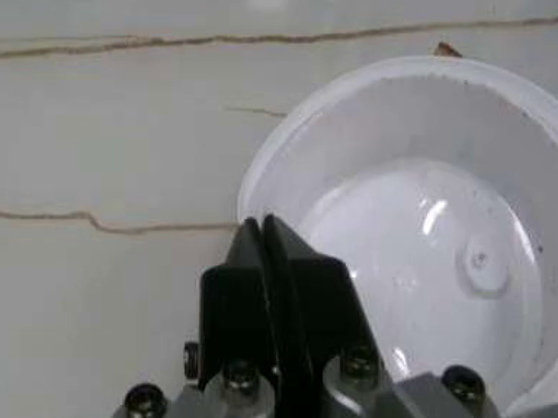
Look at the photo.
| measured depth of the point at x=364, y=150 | 17.0 cm |
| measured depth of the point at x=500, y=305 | 14.9 cm |
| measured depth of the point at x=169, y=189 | 17.0 cm |
